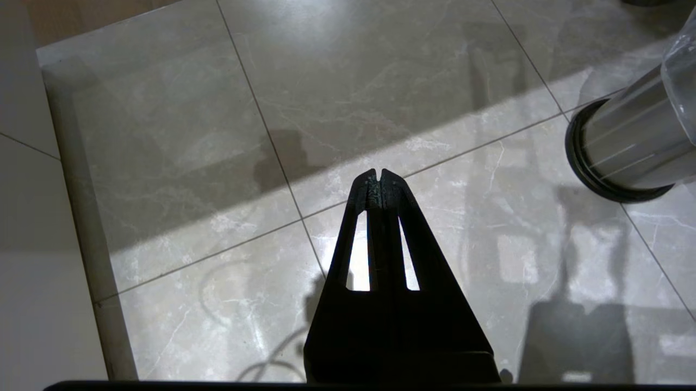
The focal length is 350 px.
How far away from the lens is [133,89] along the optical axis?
781 mm

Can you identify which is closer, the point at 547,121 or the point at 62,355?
the point at 62,355

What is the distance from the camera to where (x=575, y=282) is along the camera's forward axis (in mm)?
668

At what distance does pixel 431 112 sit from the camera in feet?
2.51

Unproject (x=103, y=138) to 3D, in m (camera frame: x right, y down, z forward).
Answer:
(-0.509, -0.127, 0.747)

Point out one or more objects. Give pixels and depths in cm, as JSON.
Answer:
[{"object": "trash bin", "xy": [625, 146], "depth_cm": 62.5}]

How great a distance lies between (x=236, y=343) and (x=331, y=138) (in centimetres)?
43.8

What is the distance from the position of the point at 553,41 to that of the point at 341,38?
491mm

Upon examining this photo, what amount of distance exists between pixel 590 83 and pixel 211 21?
876 mm

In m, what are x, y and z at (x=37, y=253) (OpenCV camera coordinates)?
(-0.435, 0.078, 0.502)

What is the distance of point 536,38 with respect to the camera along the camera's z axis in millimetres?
817

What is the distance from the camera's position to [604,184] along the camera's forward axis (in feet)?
2.29

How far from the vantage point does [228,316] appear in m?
0.65

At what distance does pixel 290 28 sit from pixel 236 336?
0.68 metres

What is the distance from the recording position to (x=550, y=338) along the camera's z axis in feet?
2.10

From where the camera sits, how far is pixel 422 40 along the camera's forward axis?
81.6 cm

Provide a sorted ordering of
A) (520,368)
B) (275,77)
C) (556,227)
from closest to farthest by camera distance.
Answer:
(520,368), (556,227), (275,77)

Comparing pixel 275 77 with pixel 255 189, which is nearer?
pixel 255 189
